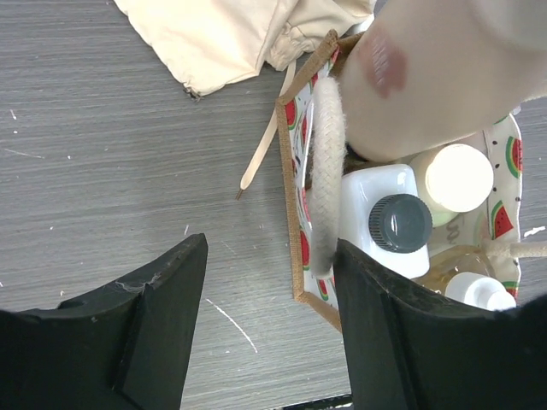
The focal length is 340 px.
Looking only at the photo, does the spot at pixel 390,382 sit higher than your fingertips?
no

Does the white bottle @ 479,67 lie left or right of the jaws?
right

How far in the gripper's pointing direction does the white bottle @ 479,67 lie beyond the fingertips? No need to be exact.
50mm

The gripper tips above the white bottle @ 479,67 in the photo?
no

